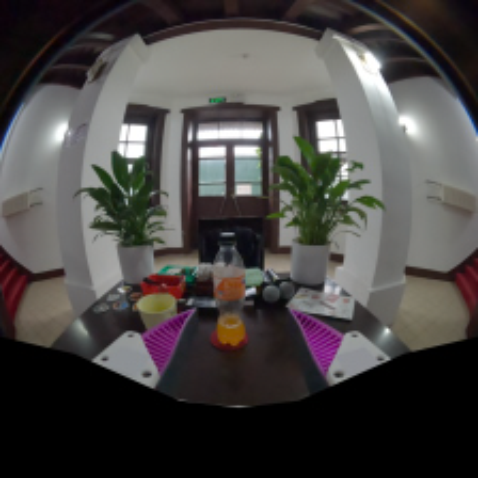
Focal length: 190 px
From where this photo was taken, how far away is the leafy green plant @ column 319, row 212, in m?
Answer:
~0.65 m
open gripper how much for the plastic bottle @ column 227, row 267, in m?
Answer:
~0.06 m
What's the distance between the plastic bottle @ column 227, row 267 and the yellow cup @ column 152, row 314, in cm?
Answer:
~19 cm
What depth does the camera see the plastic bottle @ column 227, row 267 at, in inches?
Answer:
~13 in
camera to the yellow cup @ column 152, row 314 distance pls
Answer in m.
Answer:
~0.33 m
